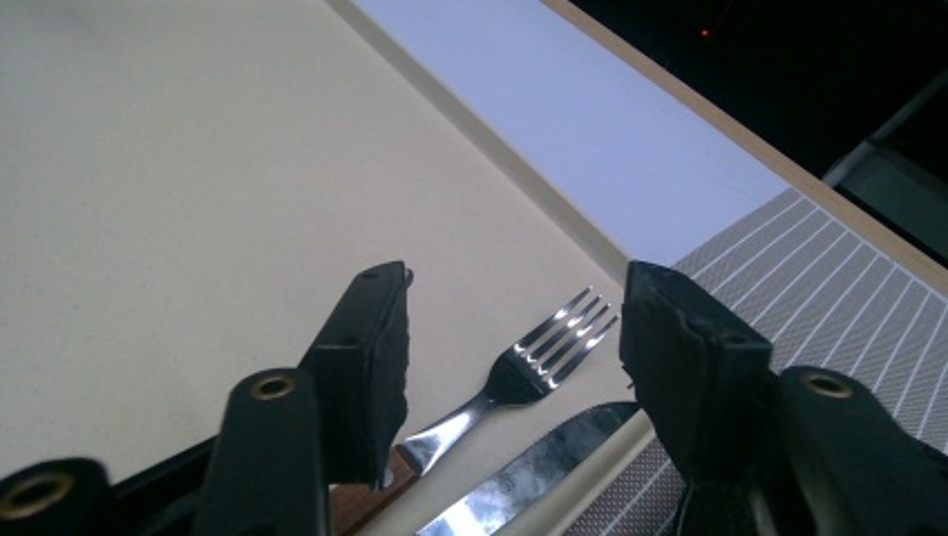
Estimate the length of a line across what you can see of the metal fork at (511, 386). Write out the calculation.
Actual span ≈ 1.9 cm
Edge pixels: (494, 364), (524, 403)
Apparent span = √((524 − 494)² + (403 − 364)²) = 49 px
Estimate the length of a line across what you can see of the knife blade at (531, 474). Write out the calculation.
Actual span ≈ 1.5 cm
Edge pixels: (517, 456), (544, 491)
Apparent span = √((544 − 517)² + (491 − 456)²) = 44 px
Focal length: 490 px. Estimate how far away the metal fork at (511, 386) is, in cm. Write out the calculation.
Distance = focal length × actual span / apparent span = 490 × 1.9 / 49 = 19.0 cm
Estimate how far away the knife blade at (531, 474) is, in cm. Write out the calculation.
Distance = focal length × actual span / apparent span = 490 × 1.5 / 44 = 16.7 cm
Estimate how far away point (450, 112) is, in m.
0.296
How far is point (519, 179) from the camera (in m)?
0.272
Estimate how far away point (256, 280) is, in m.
0.191
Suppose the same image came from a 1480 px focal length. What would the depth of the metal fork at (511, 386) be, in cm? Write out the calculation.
Distance = focal length × actual span / apparent span = 1480 × 1.9 / 49 = 57.4 cm
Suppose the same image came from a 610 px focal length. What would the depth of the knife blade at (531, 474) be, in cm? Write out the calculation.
Distance = focal length × actual span / apparent span = 610 × 1.5 / 44 = 20.8 cm
